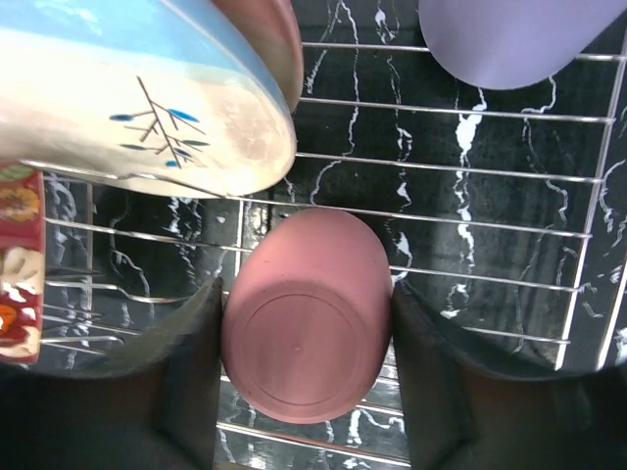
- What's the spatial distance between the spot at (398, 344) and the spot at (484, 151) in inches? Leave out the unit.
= 6.0
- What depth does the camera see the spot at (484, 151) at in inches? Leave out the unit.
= 9.0
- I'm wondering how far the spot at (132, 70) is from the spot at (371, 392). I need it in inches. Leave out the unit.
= 9.2
